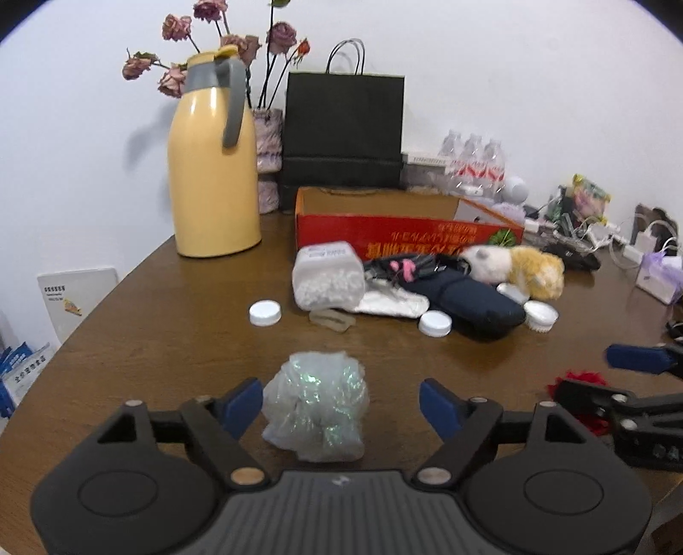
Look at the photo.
**Question:** What's the range from the camera to the white container at (329, 280) (inches)?
**Answer:** The range from the camera to the white container at (329, 280) is 11.1 inches.

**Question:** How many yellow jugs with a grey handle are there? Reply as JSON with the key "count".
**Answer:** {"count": 1}

**Question:** Which is the more faraway one, the surface at (401, 235) or the surface at (509, 357)?
**Answer:** Between the surface at (401, 235) and the surface at (509, 357), the more distant from the lens is the surface at (401, 235).

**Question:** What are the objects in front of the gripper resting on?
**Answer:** They are resting on a brown wooden table.

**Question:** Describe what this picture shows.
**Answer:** A black gripper with blue pads reaches toward a shiny, crumpled plastic bundle on a cluttered table that also holds a yellow jug, a red box, a black paper bag and flowers in a vase.

**Question:** Ranking the surface at (159, 314) and the surface at (216, 198) by distance from the camera, which comes out farther?
**Answer:** Of the two, the surface at (159, 314) and the surface at (216, 198), the farther is the surface at (216, 198).

**Question:** What's the camera-distance offset of the red cardboard box at (406, 233) beyond the surface at (333, 474) (inches)?
**Answer:** The depth of the red cardboard box at (406, 233) minus the depth of the surface at (333, 474) comes out to 13.0 inches.

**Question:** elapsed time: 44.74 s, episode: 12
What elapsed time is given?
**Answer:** 44.74 s

